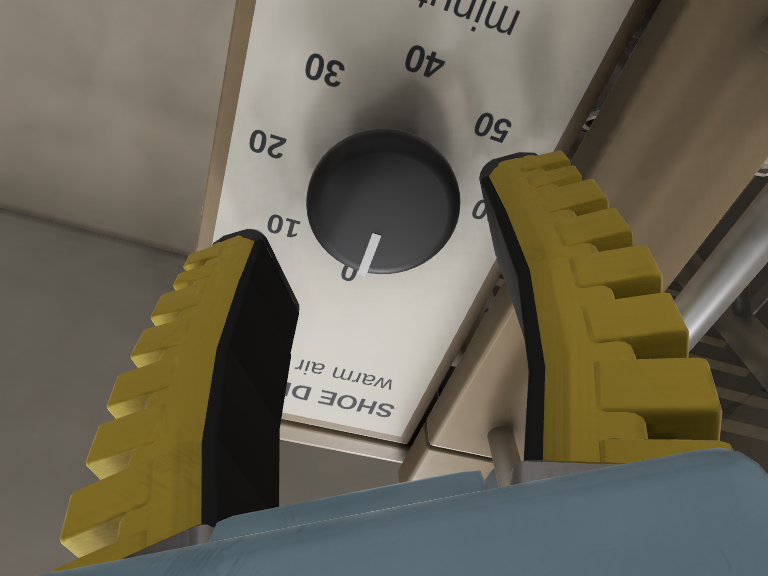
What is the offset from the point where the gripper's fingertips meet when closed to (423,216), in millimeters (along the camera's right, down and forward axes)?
(11, -10, 6)

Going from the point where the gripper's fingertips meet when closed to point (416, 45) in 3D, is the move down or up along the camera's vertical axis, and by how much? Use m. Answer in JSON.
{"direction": "up", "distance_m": 0.054}

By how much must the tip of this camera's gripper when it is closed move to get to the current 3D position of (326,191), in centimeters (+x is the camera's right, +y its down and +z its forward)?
(-1.5, -1.6, 0.1)

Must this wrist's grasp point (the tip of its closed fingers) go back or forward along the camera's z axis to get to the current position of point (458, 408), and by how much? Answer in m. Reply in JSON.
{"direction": "forward", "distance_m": 0.060}

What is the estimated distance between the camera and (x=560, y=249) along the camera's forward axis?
0.308ft

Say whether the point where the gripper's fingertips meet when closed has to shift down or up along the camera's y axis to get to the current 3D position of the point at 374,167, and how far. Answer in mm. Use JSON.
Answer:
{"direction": "up", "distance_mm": 21}

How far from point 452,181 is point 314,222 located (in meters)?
0.04

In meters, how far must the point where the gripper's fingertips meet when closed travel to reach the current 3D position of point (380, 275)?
0.04

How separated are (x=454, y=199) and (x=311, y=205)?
3.8 centimetres

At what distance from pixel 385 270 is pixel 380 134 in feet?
0.13

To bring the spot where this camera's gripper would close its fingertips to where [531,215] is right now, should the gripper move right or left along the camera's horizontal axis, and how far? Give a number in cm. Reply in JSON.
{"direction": "right", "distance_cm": 2.9}

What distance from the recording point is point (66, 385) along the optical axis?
2102 millimetres

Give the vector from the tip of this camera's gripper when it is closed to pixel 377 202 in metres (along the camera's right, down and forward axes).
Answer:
(-0.001, -0.013, 0.003)

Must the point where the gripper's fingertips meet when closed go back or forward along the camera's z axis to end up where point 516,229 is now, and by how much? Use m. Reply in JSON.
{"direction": "back", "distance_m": 0.034}

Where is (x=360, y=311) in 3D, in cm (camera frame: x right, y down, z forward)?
(-0.8, 0.8, 19.2)

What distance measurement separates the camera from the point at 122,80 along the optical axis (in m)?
2.45

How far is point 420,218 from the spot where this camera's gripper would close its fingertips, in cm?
1.5

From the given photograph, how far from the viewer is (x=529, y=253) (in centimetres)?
9.8

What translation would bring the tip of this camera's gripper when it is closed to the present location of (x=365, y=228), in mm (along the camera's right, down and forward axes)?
(-5, -7, 7)

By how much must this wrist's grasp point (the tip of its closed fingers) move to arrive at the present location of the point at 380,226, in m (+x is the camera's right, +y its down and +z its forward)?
(-0.001, -0.007, 0.007)
